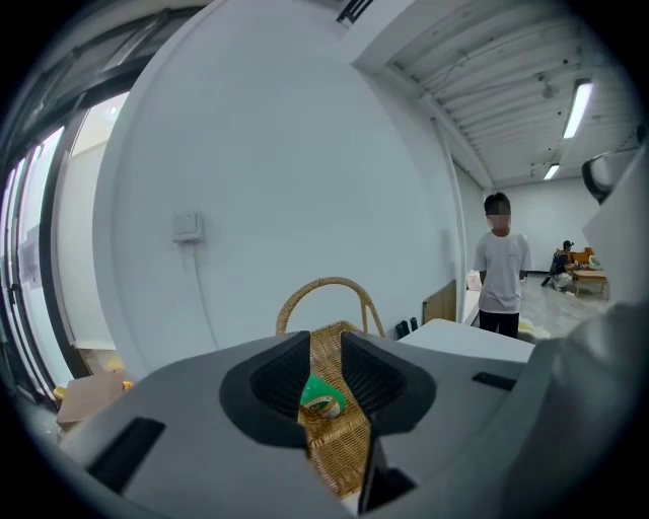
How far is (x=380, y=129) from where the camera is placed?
703mm

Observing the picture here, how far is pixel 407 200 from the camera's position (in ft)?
2.55

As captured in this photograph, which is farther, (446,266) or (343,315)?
(446,266)

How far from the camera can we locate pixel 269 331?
1.482ft

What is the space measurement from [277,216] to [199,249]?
10.14 inches

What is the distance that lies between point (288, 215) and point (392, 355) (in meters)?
0.48

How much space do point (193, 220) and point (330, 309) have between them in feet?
1.74

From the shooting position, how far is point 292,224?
49.2 centimetres

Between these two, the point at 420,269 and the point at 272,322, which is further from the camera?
the point at 420,269

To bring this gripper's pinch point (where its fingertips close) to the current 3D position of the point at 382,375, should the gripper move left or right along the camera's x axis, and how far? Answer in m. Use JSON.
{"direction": "right", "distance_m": 0.020}

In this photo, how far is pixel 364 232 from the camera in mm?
629

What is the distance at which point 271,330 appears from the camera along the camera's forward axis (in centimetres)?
45.5

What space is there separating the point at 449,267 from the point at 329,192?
3.874ft

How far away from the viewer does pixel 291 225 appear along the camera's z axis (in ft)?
1.61

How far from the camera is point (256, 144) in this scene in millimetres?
422

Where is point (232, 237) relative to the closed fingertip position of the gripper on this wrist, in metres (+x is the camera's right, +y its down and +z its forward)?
(-0.287, -0.112, 0.300)

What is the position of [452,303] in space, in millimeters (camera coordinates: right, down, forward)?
(1111, 409, 1095)

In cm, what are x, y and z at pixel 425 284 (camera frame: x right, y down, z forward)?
(62.3, 17.1, 86.2)

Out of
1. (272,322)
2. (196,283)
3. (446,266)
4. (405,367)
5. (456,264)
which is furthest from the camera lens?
(456,264)

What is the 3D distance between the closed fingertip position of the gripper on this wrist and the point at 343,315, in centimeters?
50.0

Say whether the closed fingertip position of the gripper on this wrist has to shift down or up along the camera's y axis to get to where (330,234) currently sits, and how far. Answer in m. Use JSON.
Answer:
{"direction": "up", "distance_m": 0.137}

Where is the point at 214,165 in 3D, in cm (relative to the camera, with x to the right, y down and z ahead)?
(-34.9, -28.5, 36.9)

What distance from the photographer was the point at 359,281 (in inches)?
24.29

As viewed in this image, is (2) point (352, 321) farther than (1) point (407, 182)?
No

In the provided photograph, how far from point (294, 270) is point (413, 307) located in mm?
728

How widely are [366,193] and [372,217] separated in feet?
0.37

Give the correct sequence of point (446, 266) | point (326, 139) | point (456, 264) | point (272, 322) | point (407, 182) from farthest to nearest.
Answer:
point (456, 264) → point (446, 266) → point (407, 182) → point (326, 139) → point (272, 322)
